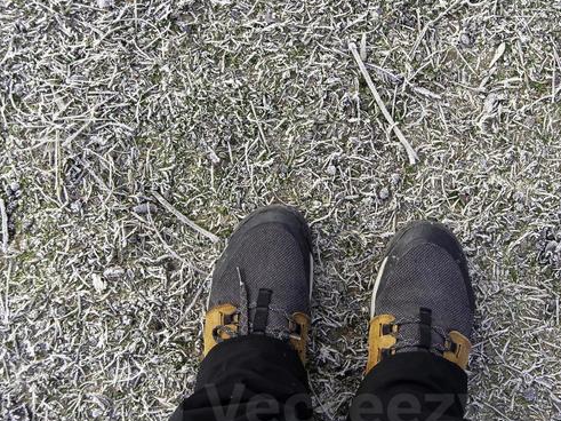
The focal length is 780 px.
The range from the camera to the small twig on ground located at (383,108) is 80.1 centimetres.
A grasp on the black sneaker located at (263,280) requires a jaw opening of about 9.9 centimetres.
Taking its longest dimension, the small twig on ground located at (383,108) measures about 14.3 centimetres.
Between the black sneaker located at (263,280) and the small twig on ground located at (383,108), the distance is 21.3 centimetres.
